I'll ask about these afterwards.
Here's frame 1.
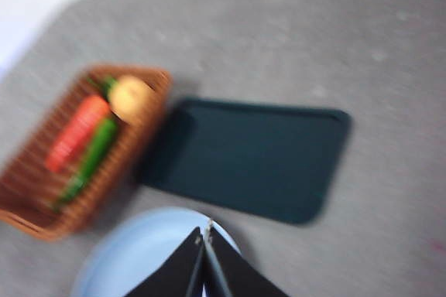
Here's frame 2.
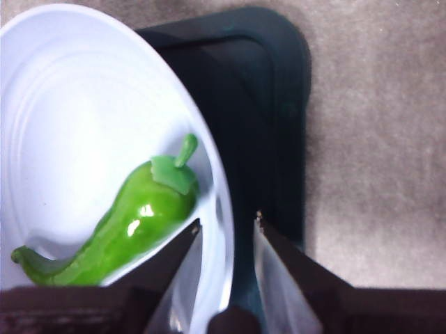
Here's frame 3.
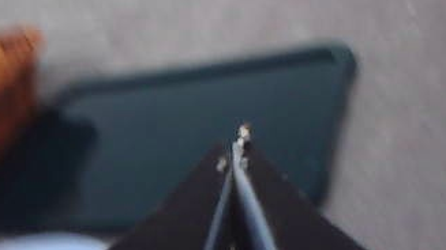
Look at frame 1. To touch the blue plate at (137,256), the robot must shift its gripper 8.2cm to the left, 18.6cm down and 25.0cm forward.
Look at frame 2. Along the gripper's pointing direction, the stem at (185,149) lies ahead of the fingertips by 0.9cm.
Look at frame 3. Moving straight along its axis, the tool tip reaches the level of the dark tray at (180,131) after 25.5cm.
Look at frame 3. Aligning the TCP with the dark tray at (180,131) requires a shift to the left.
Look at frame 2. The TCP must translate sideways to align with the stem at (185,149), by 1.8cm to the left.
